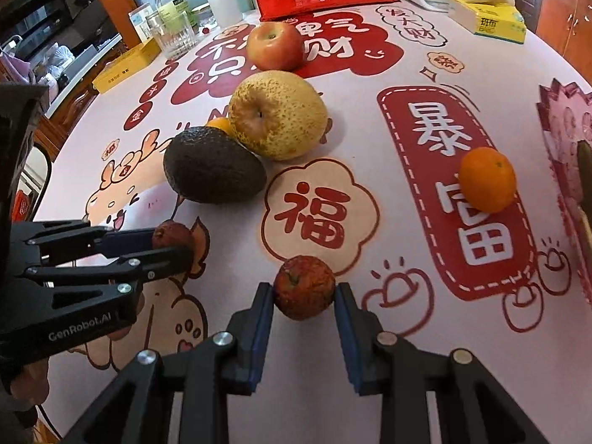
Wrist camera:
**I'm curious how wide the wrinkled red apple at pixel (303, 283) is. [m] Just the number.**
0.028

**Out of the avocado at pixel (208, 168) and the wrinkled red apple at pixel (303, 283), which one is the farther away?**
avocado

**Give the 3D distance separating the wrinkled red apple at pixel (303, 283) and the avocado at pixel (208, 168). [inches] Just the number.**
3.9

